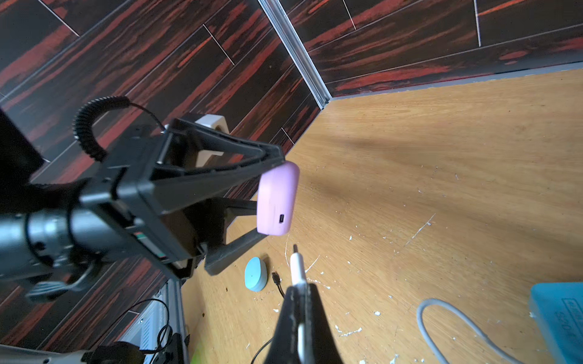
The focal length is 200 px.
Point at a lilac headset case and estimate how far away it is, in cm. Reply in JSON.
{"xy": [278, 182], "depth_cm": 12.9}
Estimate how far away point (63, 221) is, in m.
0.116
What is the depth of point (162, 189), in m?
0.101
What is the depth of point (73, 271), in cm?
11.8
